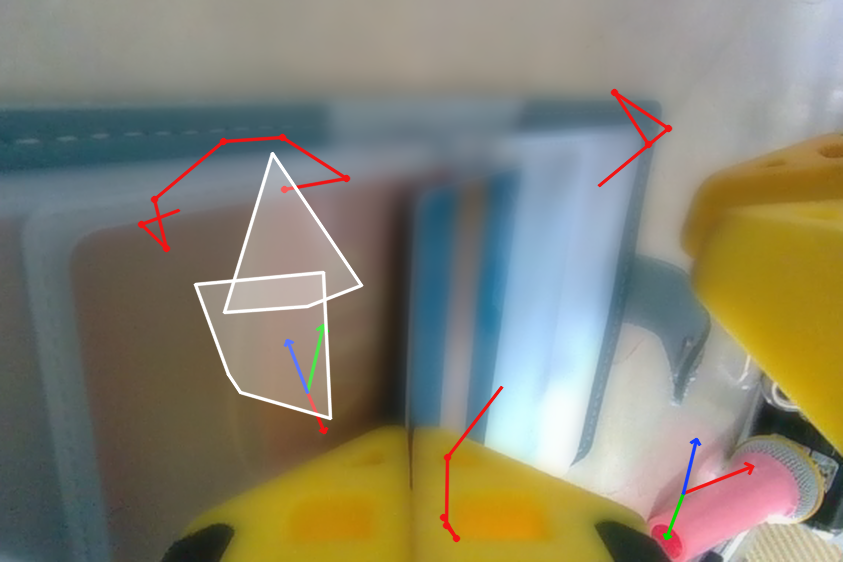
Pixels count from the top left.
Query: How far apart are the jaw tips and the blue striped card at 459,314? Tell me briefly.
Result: Looks like 25 millimetres.
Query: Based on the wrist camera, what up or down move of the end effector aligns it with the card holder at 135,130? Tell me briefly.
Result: Around 57 millimetres up, I think.
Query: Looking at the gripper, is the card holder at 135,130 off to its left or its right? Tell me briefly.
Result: Left, I think.
